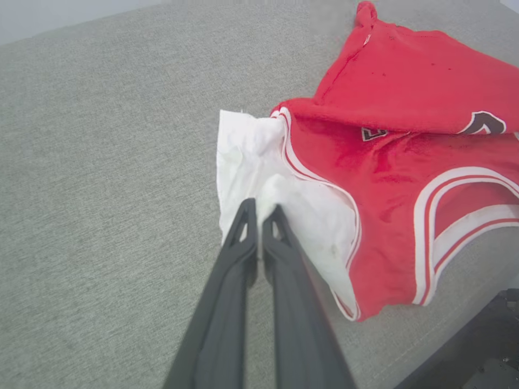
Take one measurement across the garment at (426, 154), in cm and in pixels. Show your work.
Physical size ≈ 22.6 cm
Opposite edges: (333, 63), (500, 226)
Size in the image = √((500 - 333)² + (226 - 63)²) = 233 px
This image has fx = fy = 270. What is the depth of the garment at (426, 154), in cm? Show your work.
Depth = focal length × physical size / size in the image = 270 × 22.6 / 233 = 26.2 cm
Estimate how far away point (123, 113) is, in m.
0.239
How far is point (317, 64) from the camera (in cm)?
29.3
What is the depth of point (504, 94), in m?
0.284
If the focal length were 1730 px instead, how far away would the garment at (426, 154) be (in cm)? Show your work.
Depth = focal length × physical size / size in the image = 1730 × 22.6 / 233 = 167.8 cm
